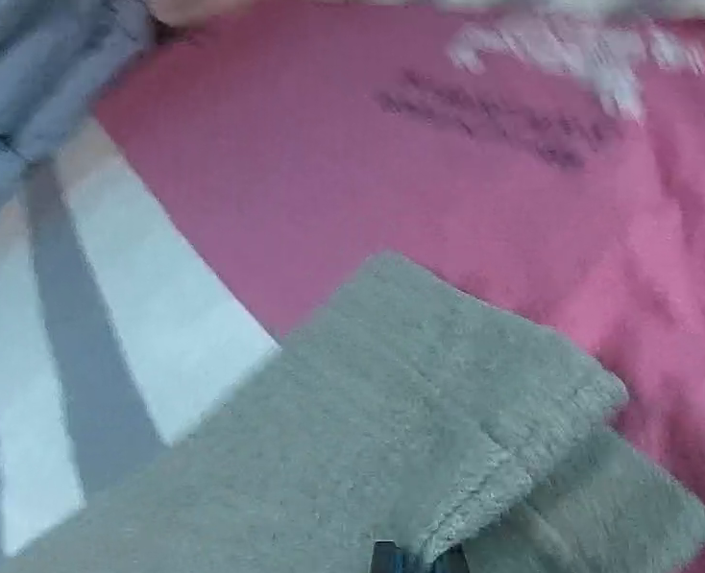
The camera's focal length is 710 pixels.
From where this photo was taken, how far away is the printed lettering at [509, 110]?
13.3 inches
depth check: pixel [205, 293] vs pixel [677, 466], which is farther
pixel [205, 293]
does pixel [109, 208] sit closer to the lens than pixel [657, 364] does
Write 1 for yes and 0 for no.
0
